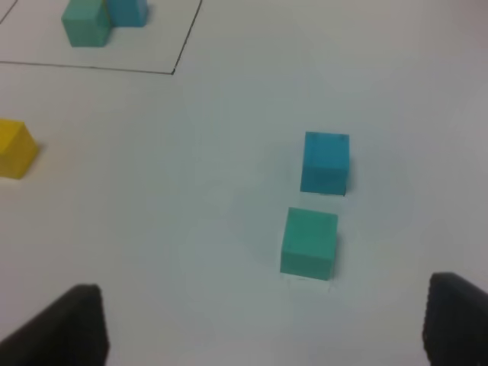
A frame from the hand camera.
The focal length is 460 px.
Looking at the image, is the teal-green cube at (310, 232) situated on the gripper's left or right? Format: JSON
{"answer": "right"}
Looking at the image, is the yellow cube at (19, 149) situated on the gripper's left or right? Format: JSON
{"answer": "left"}
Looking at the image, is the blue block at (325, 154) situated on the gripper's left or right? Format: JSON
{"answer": "right"}
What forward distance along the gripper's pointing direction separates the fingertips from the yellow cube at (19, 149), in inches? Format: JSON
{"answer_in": 13.0}
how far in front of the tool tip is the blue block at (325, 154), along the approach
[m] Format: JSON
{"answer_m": 0.286}
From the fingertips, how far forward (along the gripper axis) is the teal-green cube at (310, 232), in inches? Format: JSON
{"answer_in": 8.7}
